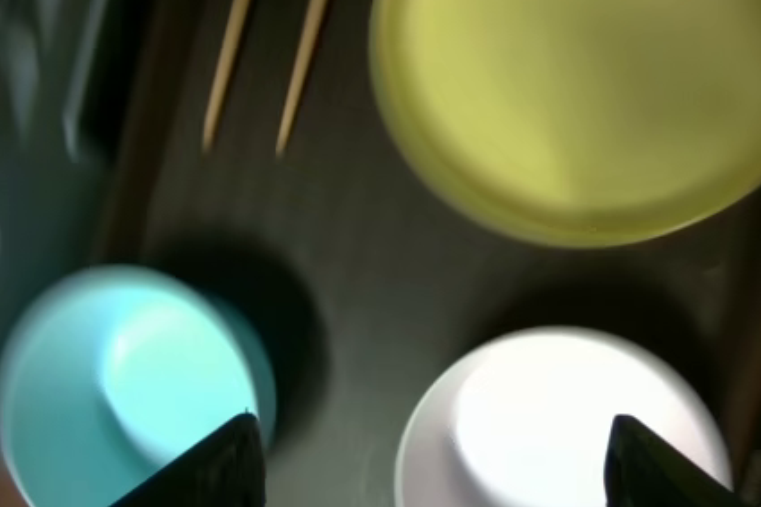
[request] If the camera panned right, would the yellow plate @ (606,65)'s distance from the centre of the view grow?
[reply] no
[request] Sweeping sideways from the photo's centre, which direction gets you to the edge without ever passing the blue bowl @ (136,364), right or left?
[reply] right
